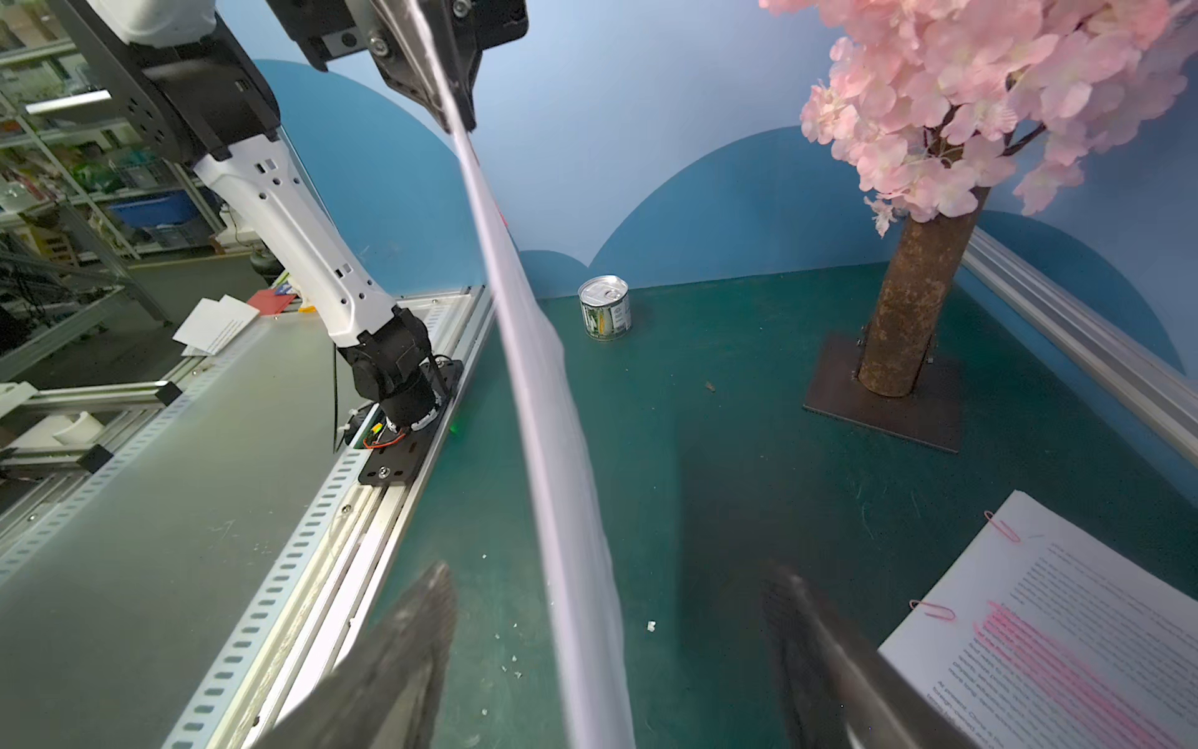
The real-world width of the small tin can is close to 7.4 cm.
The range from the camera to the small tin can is 63.0 cm.
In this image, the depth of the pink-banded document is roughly 31.1 cm.
